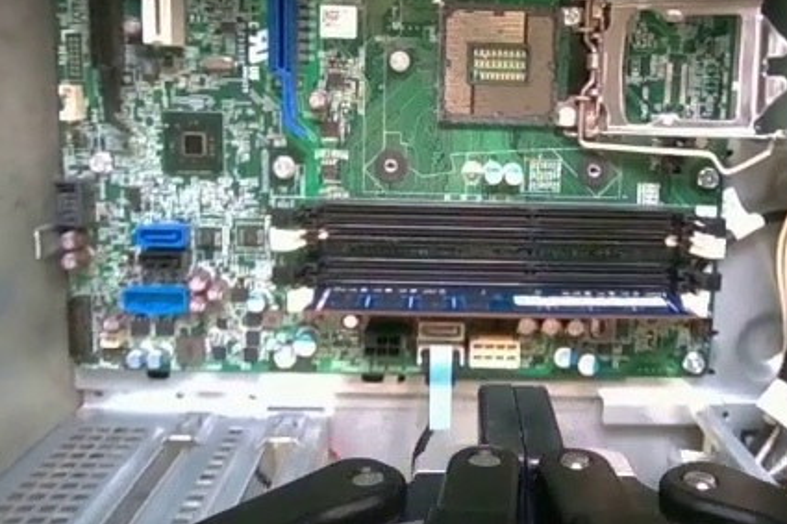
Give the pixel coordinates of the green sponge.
This image doesn't seem to have a green sponge in it.
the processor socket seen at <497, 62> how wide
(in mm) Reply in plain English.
That'd be about 40 millimetres.
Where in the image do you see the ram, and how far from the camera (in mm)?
<497, 300>, 260 millimetres
